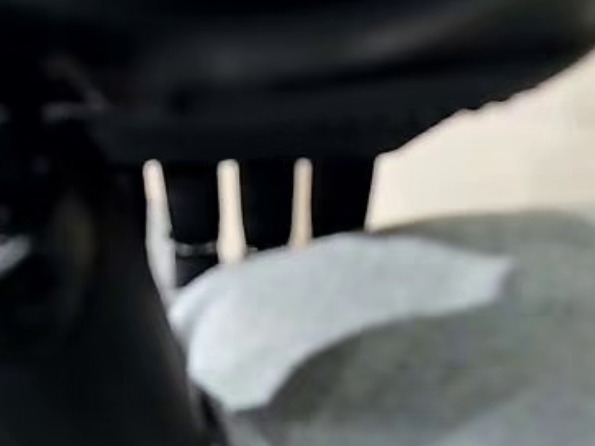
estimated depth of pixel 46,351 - 0.06 m
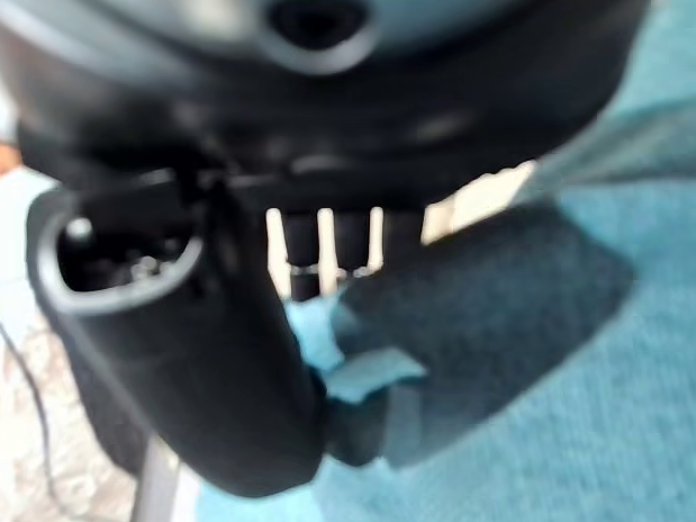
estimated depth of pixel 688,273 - 0.08 m
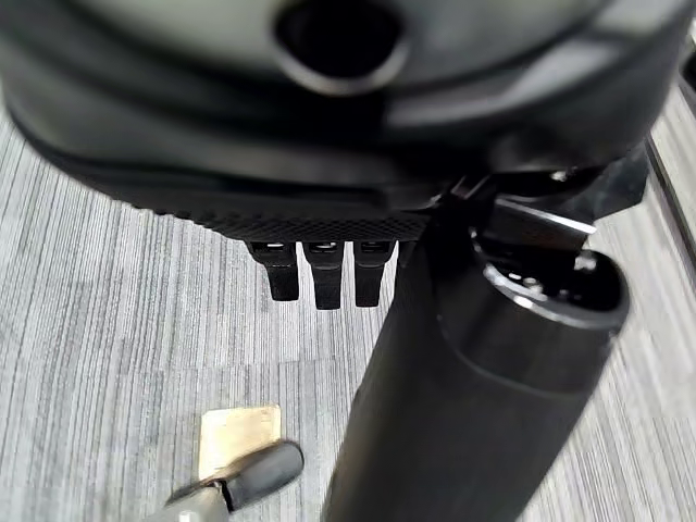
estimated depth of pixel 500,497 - 0.08 m
